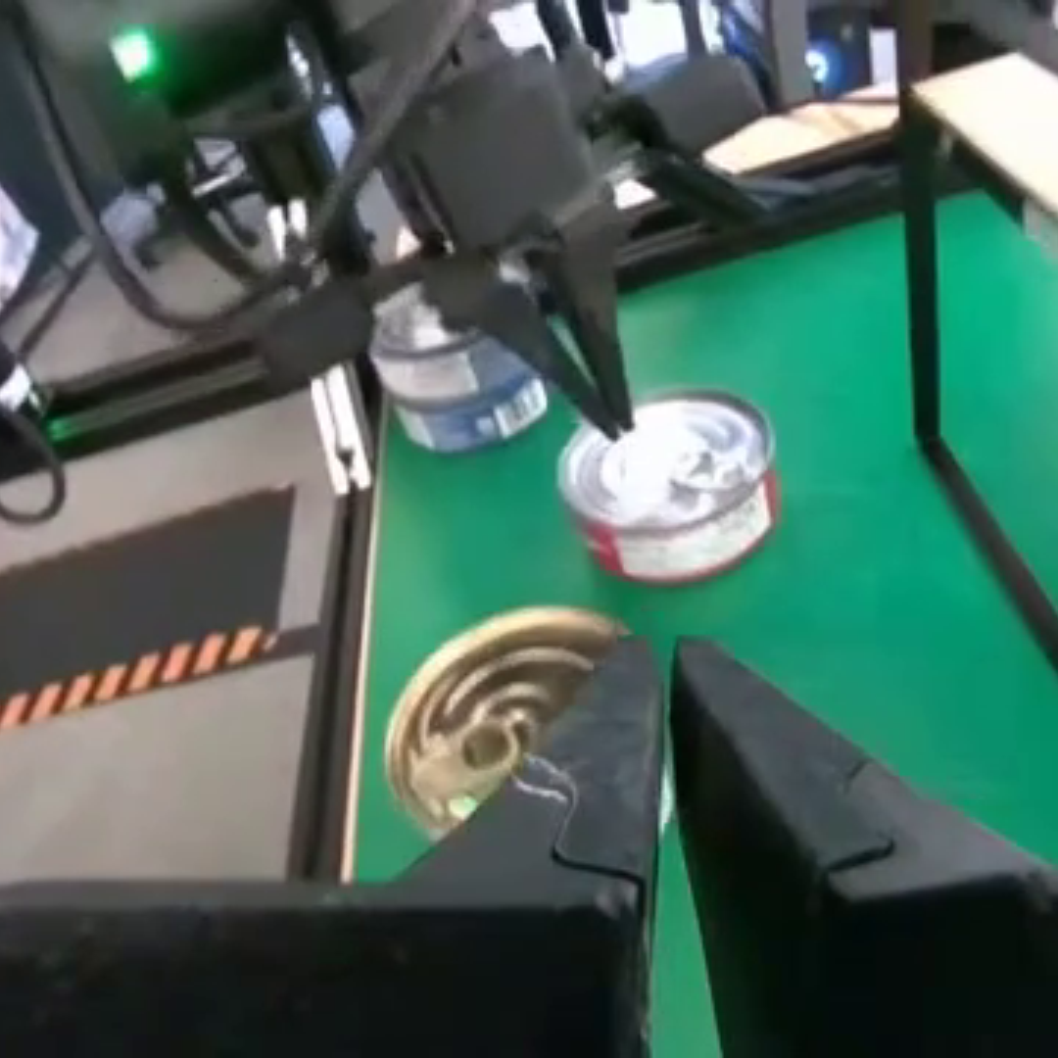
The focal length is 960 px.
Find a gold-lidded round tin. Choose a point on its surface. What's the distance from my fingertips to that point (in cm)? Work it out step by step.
Where the fingertips would meet: pixel (680, 685), depth ~ 10.9 cm
Gold-lidded round tin: pixel (492, 706), depth ~ 29.4 cm
Ahead = object depth - fingertip depth = 29.4 - 10.9 = 18.5 cm
Right of the fingertips ~ -4.0 cm
Down from the fingertips ~ 3.8 cm
Total distance = sqrt(ahead**2 + right**2 + down**2) = sqrt(18.5**2 + (-4.0)**2 + 3.8**2) = 19.3 cm
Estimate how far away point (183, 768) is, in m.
1.461
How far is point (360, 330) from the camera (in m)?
0.307
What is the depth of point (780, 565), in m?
0.365
